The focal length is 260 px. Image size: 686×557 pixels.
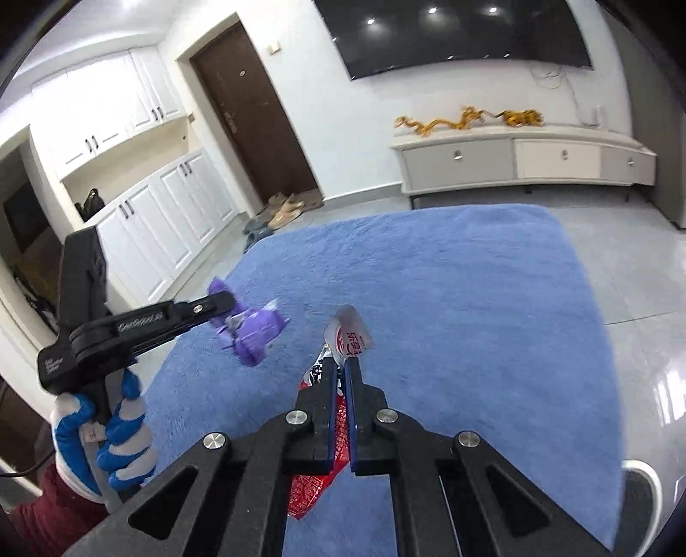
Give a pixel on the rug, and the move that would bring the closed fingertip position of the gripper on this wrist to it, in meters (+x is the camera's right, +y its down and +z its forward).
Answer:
(429,279), offset (0.102, -0.059, 0.159)

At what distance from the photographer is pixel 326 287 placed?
0.348 metres

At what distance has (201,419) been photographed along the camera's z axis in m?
0.256

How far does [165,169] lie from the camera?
1664 millimetres

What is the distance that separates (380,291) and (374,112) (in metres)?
1.457

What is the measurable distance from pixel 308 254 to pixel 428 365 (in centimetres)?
28.5

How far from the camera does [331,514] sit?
145mm

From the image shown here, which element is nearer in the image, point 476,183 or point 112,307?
point 476,183

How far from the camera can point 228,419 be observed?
245 mm

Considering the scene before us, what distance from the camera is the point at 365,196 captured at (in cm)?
168.8

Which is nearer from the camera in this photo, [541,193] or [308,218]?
[541,193]

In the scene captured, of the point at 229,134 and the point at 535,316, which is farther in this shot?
the point at 229,134

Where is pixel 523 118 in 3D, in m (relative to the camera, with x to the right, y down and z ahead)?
(1.000, -0.971, 0.901)

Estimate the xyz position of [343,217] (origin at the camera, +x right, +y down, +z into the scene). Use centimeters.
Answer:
(3.0, -52.9, 166.6)

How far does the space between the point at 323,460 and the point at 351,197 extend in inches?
71.75

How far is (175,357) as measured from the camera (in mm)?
367

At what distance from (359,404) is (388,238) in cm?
31.9

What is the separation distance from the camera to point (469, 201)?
1.293 metres
